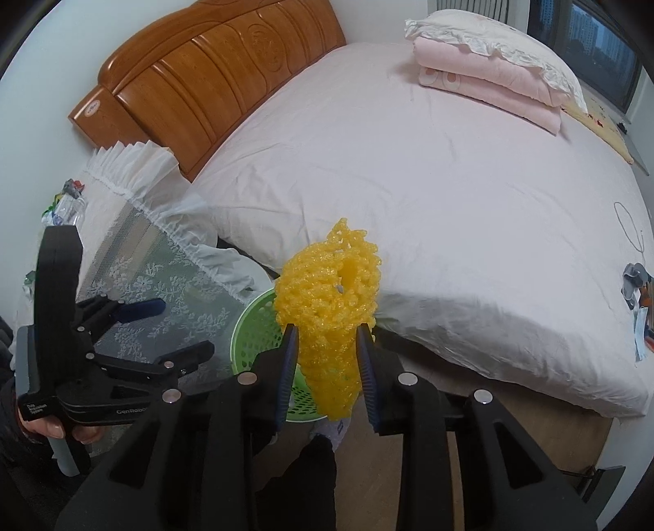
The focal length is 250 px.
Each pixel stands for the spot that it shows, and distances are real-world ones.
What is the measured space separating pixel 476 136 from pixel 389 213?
45.5cm

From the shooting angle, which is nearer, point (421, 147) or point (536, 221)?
point (536, 221)

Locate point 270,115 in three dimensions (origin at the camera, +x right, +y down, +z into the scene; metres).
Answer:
(-0.212, -0.583, 0.815)

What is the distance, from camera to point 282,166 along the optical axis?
670 millimetres

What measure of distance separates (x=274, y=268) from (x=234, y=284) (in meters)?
0.143

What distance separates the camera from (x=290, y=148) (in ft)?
2.298

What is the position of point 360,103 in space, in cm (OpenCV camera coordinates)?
(12.4, -59.5, 75.9)

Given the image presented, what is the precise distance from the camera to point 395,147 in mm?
635

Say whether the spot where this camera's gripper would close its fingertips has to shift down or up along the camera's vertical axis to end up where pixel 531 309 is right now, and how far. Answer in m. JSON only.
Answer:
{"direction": "down", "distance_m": 0.047}

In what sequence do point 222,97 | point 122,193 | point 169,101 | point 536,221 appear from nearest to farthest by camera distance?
1. point 122,193
2. point 536,221
3. point 169,101
4. point 222,97

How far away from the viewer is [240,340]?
478mm

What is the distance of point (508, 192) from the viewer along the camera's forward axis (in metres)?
0.516

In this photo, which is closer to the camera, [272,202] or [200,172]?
[272,202]

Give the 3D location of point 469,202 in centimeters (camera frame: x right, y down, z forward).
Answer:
(34.5, -16.1, 52.2)

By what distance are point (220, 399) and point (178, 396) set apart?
0.016 metres

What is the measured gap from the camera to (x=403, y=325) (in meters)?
0.530

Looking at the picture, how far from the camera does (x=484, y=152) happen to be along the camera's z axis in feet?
1.912

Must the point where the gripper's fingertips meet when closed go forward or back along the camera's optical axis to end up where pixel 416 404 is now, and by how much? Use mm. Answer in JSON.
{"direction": "back", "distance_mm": 64}

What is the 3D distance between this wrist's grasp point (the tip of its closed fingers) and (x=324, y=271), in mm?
40

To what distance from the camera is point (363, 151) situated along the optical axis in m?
0.644

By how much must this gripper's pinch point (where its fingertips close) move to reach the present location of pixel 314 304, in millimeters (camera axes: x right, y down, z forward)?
(-7, -17, 5)

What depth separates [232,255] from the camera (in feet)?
1.509

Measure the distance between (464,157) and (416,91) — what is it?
421 mm

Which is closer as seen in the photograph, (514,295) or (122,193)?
(122,193)

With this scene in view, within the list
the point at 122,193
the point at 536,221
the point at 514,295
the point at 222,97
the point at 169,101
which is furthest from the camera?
the point at 222,97

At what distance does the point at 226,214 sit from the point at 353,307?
24.18 inches

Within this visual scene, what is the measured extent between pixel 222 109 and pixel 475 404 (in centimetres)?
100.9
